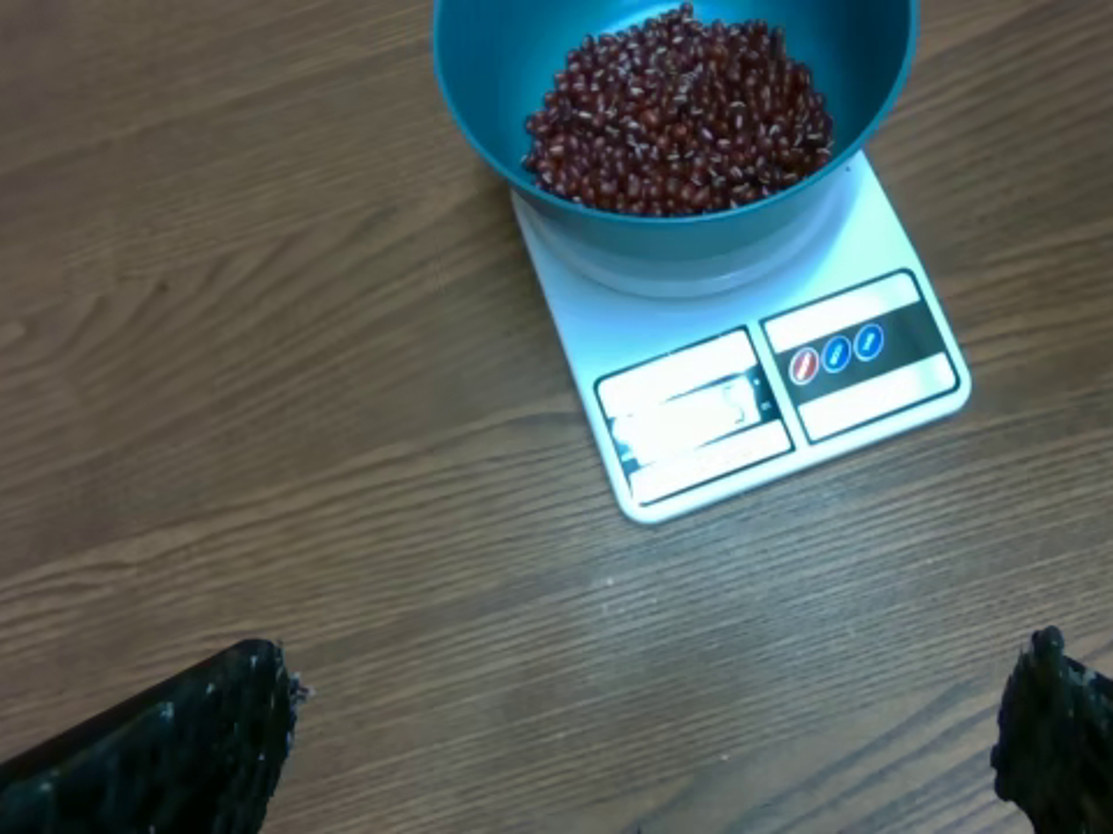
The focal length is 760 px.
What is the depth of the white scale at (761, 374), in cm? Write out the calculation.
Real span ~ 15.2 cm
Opposite edges: (571, 365), (912, 246)
Apparent span = sqrt((912 - 571)**2 + (365 - 246)**2) = 361 px
Depth = focal length * real span / apparent span = 760 * 15.2 / 361 = 32.0 cm
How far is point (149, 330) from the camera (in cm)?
35.2
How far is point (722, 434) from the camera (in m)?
0.305
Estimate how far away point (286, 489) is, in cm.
32.6
